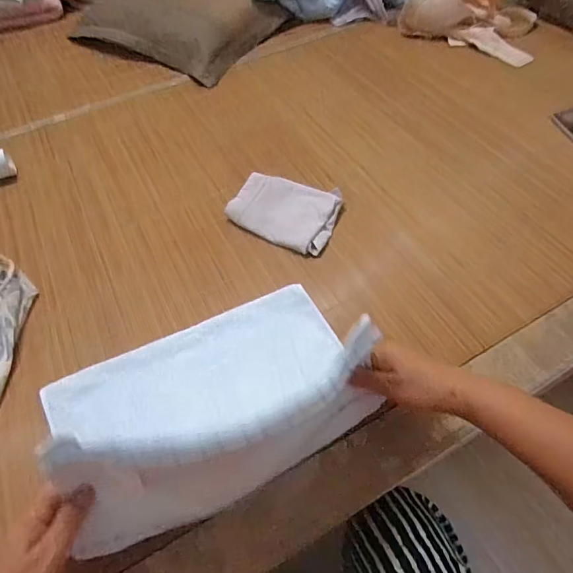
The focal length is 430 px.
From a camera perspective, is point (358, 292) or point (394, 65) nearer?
point (358, 292)

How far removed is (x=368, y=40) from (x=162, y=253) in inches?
30.07

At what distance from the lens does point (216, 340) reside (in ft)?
1.790

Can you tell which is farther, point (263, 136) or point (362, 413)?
point (263, 136)

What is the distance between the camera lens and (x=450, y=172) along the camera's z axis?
2.417ft

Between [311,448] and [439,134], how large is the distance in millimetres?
645

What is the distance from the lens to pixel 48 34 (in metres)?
1.183

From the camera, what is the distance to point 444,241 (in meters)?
0.638

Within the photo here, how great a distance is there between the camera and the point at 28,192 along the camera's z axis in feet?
2.524

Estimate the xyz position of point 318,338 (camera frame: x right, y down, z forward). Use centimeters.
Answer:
(4.0, 6.5, 53.7)

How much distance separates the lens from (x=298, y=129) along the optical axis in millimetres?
835

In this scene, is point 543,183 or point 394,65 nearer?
point 543,183

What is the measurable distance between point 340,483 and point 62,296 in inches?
18.11

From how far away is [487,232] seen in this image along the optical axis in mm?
643

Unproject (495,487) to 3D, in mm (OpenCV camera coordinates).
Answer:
(418, 402, 856)

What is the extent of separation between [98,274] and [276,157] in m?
0.372

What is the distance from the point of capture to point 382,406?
0.470 metres

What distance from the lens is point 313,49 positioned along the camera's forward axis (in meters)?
1.016

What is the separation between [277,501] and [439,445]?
0.187 meters

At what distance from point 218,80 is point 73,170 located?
1.269 feet

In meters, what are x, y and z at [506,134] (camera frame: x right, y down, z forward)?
(0.413, -0.284, 0.801)

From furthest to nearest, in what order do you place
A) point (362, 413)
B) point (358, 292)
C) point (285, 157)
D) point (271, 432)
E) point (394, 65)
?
point (394, 65)
point (285, 157)
point (358, 292)
point (362, 413)
point (271, 432)

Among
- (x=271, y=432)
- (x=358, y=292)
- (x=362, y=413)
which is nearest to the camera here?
(x=271, y=432)
